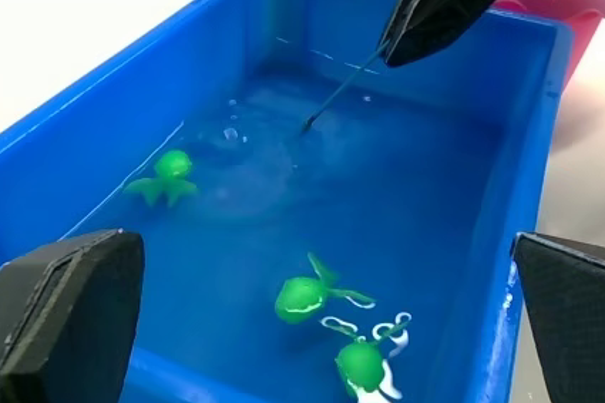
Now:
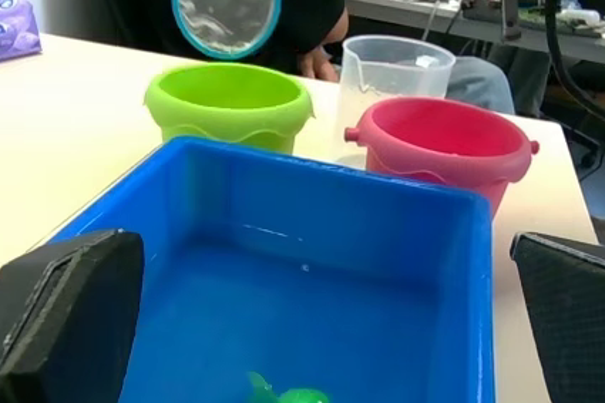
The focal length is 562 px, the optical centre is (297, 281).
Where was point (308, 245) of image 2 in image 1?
[381, 77]
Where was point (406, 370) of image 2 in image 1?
[464, 195]
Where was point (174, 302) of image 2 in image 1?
[247, 121]
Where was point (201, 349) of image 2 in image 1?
[270, 161]
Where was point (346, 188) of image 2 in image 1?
hidden
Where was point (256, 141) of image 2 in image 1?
out of view
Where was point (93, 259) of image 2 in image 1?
on the gripper
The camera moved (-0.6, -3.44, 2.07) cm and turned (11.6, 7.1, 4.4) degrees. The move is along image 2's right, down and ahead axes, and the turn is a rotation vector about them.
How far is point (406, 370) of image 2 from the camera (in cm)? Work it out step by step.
In image 1: (464, 195)
Lens distortion: small
Corrected for the turn = (464, 195) rotated by (-11.6, -7.1, -4.4) degrees = (386, 301)
Parallax in y = 301 - 370 = -69 px
Pixels from centre = 301 - 281 = 20 px
Depth = (focal length * move down - pixels from centre * move ahead) / parallax = (562 * (-3.44) - 20 * 2.07) / (-69) = (-1933.28 - 41.4) / (-69) = -1974.68 / (-69) = 28.6 cm
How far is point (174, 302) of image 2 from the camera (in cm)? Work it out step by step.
In image 1: (247, 121)
Lens distortion: small
Corrected for the turn = (247, 121) rotated by (-11.6, -7.1, -4.4) degrees = (171, 244)
Parallax in y = 244 - 302 = -58 px
Pixels from centre = 244 - 281 = -37 px
Depth = (focal length * move down - pixels from centre * move ahead) / parallax = (562 * (-3.44) - (-37) * 2.07) / (-58) = (-1933.28 - (-76.59)) / (-58) = -1856.69 / (-58) = 32.0 cm
